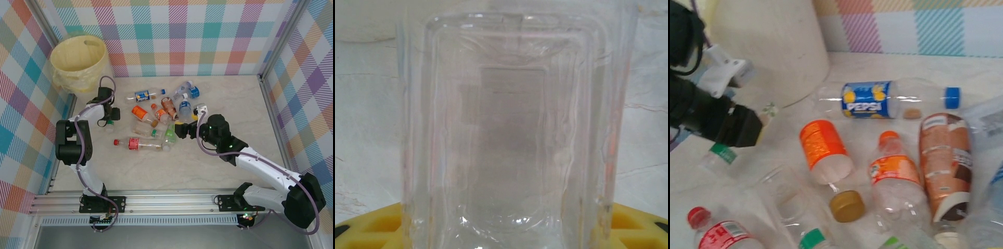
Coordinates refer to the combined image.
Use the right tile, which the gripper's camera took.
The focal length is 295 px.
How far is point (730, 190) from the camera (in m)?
0.485
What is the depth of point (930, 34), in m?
0.552
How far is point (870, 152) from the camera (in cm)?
43.7
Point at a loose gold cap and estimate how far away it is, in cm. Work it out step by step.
Pixel: (847, 205)
Opposite edges: (831, 213), (863, 200)
Size in pixels = sqrt((863 - 831)^2 + (213 - 200)^2) = 35 px
Actual size: about 3.9 cm
Distance = focal length * actual size / size in pixels = 295 * 3.9 / 35 = 32.9 cm
